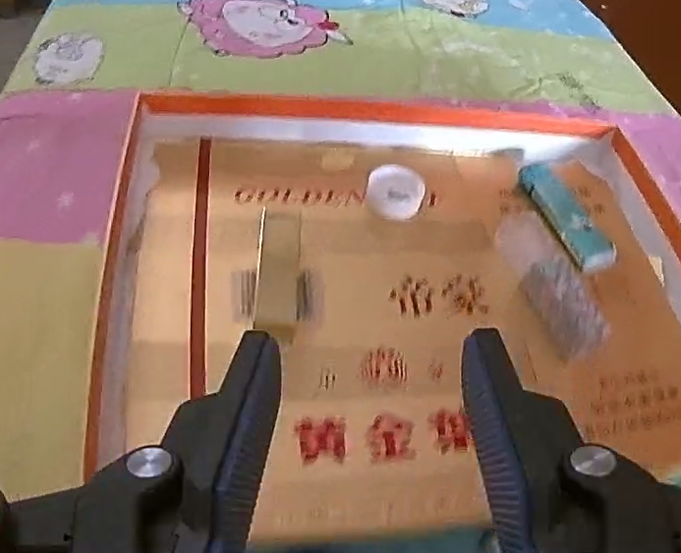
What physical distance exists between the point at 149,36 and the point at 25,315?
0.250m

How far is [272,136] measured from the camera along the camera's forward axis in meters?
0.333

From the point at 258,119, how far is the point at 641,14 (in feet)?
2.551

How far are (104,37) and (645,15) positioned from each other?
0.802 m

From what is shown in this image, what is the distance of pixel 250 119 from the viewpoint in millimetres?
323

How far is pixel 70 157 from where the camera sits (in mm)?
307

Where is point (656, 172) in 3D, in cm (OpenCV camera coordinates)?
(23.2, -7.1, 39.4)

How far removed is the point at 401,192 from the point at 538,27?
0.325 meters

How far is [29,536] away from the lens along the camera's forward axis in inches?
2.84

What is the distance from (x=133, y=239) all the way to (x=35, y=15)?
5.478ft

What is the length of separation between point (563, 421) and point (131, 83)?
35.0 cm

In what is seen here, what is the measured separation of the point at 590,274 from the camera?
310mm

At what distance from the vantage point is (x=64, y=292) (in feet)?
0.829

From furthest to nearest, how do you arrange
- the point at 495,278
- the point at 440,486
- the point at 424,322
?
1. the point at 495,278
2. the point at 424,322
3. the point at 440,486

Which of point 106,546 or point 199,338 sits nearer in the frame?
point 106,546

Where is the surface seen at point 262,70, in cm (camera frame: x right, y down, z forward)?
(-5.4, -14.0, 39.3)

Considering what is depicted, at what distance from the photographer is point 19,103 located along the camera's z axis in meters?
0.327

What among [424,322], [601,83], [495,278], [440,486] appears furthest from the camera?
[601,83]

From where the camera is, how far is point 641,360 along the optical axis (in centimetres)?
27.9

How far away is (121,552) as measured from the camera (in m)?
0.066

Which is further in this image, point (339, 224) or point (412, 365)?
point (339, 224)

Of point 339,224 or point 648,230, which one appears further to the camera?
point 648,230

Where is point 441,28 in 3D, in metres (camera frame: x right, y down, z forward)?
(0.085, -0.207, 0.472)
